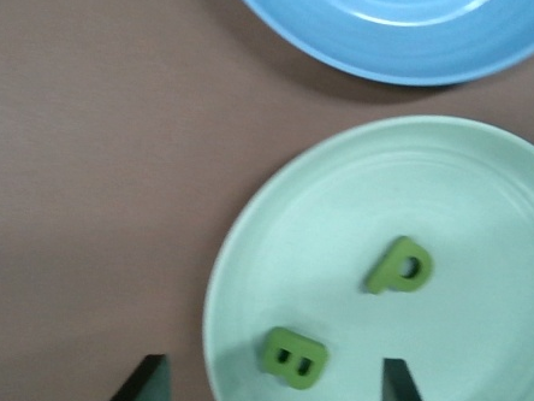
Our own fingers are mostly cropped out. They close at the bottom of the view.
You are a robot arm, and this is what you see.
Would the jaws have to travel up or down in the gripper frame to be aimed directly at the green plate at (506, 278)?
It's up.
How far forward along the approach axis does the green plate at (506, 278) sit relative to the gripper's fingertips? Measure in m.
Around 0.078 m forward.
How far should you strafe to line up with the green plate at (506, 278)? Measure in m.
Should be 0.115 m right.
